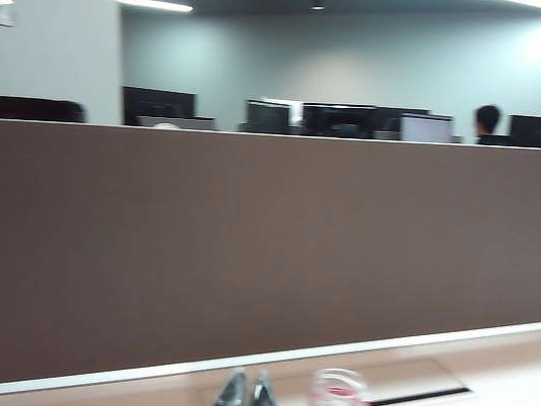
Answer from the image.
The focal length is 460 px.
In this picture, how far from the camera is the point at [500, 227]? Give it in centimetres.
76.3 cm.
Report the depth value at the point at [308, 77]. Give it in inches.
201.8 in.
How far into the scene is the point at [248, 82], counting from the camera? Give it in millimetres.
5129 mm.
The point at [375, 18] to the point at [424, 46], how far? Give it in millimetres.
606 mm.
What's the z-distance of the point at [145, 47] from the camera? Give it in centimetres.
495.1 cm.
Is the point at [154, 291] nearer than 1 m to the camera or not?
Yes.
